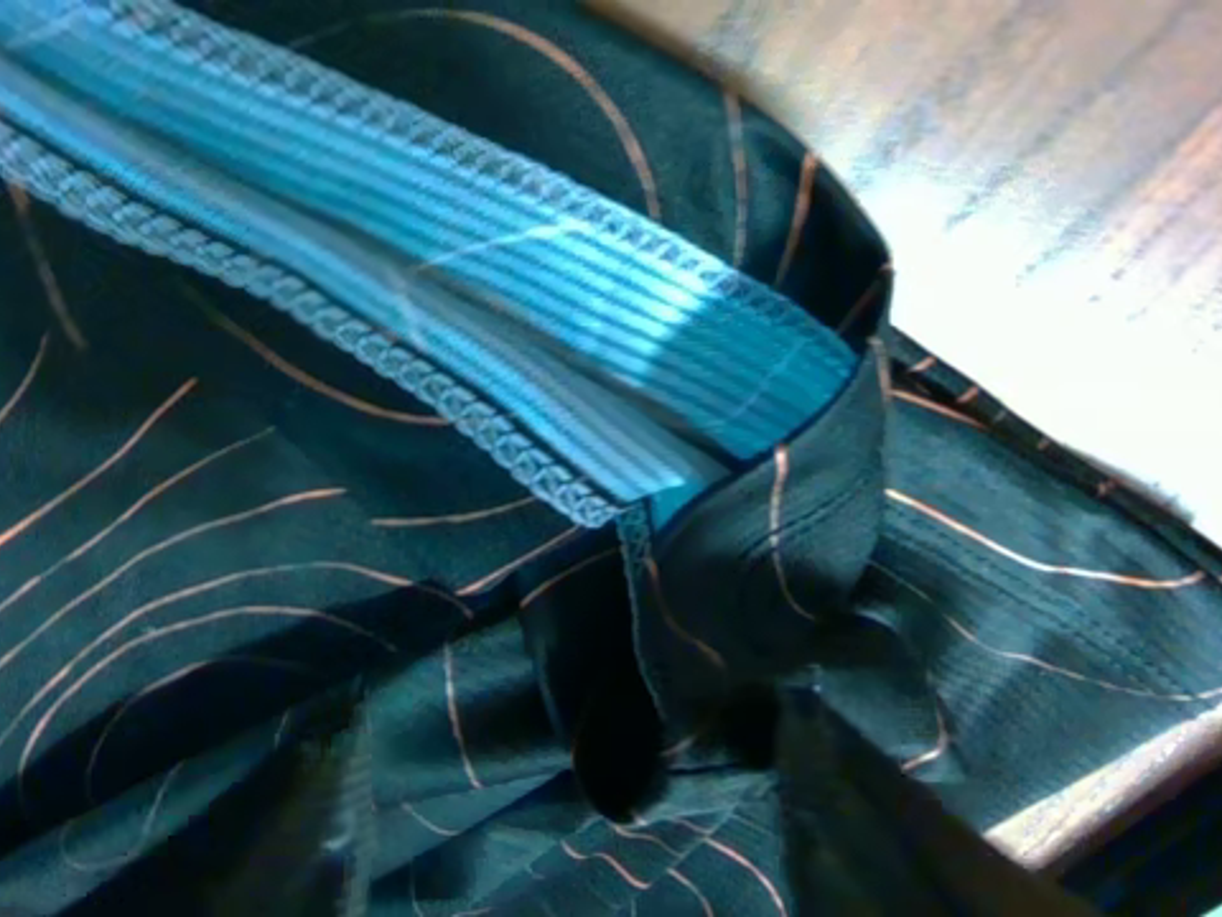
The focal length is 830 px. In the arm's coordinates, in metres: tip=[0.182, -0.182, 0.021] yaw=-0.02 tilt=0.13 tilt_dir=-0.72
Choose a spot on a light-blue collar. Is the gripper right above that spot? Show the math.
Light-blue collar: at (497, 284)
Spot straight below the gripper: (553, 640)
Offset right in the picture: about -0.006 m
Offset up in the picture: about 0.049 m
Picture right, in the arm's axes = (cos(yaw), sin(yaw)) = (cos(-0.02), sin(-0.02)) = (1.000, -0.020)
Picture up, in the arm's axes = (-sin(yaw), cos(yaw)) = (0.020, 1.000)
Move = offset right * picture right + offset up * picture up = -0.006 * (1.000, -0.020) + 0.049 * (0.020, 1.000) = (-0.005, 0.049) m
Goal = tip + move = (0.182, -0.182) + (-0.005, 0.049) = (0.177, -0.133) m
Length of the move = sqrt((-0.005)^2 + 0.049^2) = 0.049 m
Lined up (within 0.02 m)? 0.049 >= 0.02, so no
